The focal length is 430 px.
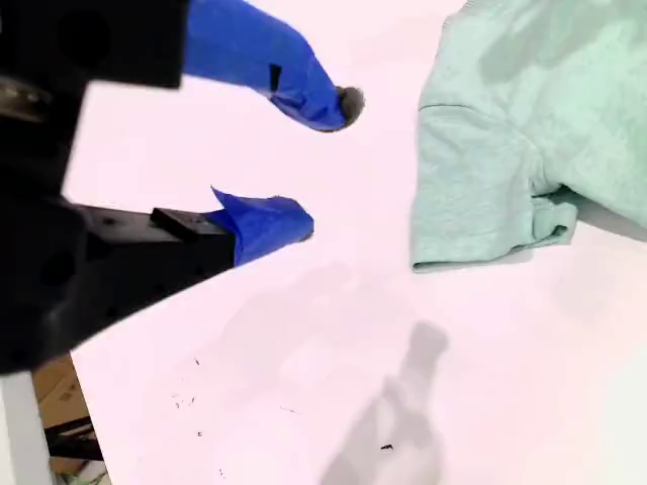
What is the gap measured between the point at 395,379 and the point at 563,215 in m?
0.09

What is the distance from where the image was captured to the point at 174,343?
0.25m

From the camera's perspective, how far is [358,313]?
0.18m

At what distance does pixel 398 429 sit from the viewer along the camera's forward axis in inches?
6.08

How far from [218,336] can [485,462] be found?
145mm

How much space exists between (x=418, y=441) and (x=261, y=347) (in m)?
0.09

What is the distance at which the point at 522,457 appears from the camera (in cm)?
12.9

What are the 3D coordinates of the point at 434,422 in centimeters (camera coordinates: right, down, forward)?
(2.9, 7.0, 14.8)

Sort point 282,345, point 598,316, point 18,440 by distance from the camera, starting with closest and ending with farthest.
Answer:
point 598,316 → point 282,345 → point 18,440

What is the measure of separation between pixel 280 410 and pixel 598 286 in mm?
136

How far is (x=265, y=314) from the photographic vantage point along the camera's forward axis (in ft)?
0.71

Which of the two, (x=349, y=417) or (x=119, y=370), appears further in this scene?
(x=119, y=370)

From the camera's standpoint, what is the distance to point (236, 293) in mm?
233

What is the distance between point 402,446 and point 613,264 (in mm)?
94

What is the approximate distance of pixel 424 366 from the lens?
0.16m

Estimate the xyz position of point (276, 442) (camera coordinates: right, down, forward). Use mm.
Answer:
(-29, 96, 185)

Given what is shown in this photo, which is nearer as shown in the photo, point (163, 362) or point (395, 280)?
point (395, 280)

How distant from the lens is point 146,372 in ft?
0.83

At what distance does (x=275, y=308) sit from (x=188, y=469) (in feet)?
0.30

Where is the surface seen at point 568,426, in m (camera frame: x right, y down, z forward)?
(0.062, 0.060, 0.125)

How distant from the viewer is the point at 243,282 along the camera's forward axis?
0.766 ft

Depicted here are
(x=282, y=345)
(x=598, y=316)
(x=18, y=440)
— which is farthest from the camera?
(x=18, y=440)

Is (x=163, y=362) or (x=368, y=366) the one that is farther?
(x=163, y=362)
